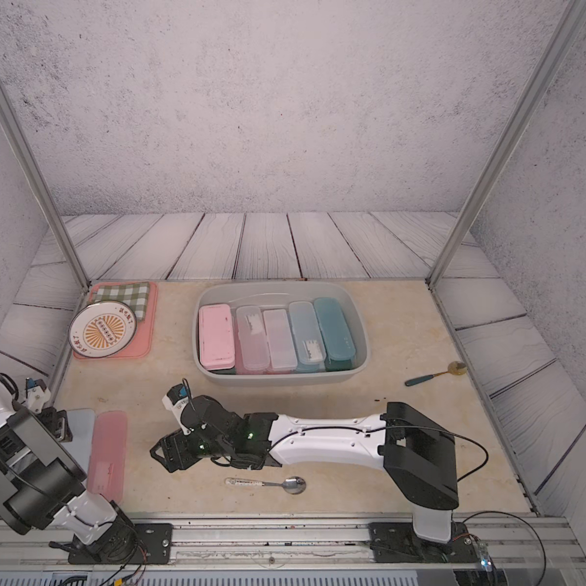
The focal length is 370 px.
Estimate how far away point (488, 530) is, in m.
0.77
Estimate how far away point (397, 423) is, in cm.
48.0
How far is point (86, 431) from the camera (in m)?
0.87
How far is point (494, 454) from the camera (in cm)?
87.3
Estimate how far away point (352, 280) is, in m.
1.26
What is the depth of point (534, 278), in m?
0.85
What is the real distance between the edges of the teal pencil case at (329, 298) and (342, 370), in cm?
23.2
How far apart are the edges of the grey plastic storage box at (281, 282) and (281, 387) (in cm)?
31.9
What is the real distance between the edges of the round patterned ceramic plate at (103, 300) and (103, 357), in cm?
18.1
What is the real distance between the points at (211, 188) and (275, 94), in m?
0.29
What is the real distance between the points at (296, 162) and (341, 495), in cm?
81.2
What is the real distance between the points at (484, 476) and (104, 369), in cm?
97.1
